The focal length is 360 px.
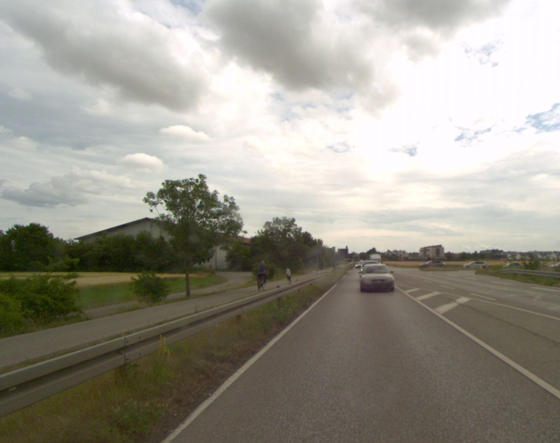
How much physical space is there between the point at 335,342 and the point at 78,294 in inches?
400

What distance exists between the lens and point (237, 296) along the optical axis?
812 inches

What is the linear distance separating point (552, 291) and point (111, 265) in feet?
204

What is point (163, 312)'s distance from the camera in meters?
14.4

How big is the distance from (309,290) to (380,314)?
6.87 m

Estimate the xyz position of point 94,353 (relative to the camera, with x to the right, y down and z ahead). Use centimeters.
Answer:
(-363, 273, 811)

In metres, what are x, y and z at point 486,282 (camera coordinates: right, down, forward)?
(14.24, 4.03, 22.14)

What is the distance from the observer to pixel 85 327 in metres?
11.7

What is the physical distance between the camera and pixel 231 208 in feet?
71.3

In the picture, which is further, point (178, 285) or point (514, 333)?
point (178, 285)

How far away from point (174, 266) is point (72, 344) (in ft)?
166

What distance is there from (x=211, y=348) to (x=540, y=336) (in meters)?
6.52

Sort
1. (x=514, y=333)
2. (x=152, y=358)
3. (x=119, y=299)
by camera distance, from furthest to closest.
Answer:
(x=119, y=299) → (x=514, y=333) → (x=152, y=358)

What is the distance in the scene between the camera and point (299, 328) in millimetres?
9052

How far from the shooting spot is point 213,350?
248 inches

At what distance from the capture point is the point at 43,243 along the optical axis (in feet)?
213

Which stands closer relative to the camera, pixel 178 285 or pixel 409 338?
pixel 409 338

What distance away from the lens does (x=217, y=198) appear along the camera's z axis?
887 inches

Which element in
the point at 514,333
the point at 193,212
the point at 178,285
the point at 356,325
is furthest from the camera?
the point at 178,285

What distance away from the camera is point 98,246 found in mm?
63455

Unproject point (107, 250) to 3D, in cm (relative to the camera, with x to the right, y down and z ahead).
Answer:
(-2527, 496, 6272)

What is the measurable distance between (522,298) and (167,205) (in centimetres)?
1811

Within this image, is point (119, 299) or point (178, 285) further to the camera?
point (178, 285)
